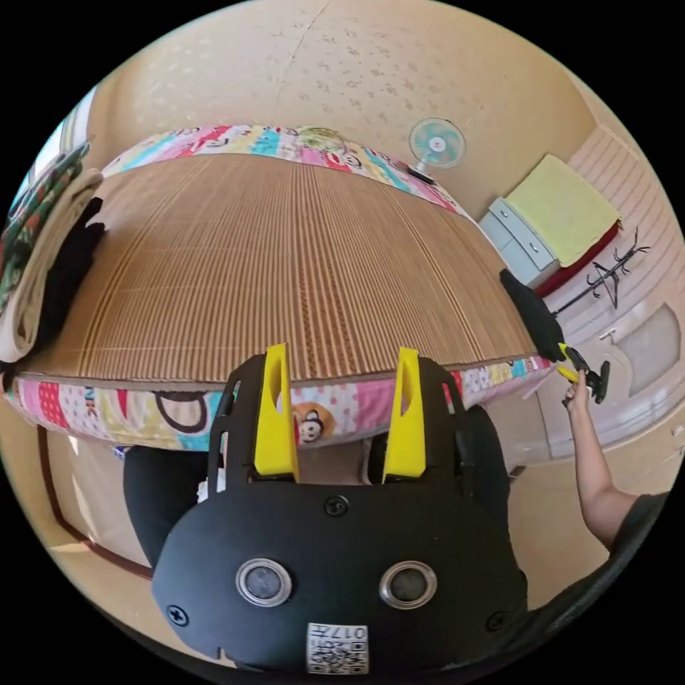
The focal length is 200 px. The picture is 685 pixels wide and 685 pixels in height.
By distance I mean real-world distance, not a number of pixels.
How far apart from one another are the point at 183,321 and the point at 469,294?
62.9 centimetres

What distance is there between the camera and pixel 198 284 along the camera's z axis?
0.235 metres

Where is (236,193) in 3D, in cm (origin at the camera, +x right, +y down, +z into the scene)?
(-26.4, -37.4, 35.2)

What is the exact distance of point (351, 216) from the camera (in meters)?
0.457

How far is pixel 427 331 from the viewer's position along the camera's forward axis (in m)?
0.361

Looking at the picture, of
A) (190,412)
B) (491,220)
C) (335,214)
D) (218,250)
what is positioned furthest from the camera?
(491,220)

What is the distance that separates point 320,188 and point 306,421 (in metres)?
0.631

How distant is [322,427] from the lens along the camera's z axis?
0.239 meters

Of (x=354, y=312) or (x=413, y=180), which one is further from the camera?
(x=413, y=180)

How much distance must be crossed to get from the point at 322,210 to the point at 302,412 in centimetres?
46.0

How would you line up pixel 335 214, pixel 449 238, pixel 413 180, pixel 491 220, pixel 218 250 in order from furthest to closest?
1. pixel 491 220
2. pixel 413 180
3. pixel 449 238
4. pixel 335 214
5. pixel 218 250

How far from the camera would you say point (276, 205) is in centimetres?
38.1

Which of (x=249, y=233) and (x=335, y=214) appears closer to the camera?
(x=249, y=233)

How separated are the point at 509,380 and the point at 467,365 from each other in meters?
0.172

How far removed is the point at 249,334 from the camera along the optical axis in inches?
9.36

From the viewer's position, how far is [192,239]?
0.259 meters

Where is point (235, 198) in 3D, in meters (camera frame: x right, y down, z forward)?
(-0.259, -0.351, 0.344)

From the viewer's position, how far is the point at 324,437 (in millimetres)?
243

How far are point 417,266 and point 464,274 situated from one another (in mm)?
207

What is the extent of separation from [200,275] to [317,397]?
24.9 centimetres

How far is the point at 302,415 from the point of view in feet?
0.752

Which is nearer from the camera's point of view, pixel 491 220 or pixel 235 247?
pixel 235 247

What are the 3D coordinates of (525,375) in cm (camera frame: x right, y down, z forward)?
(52.7, 7.6, 45.1)
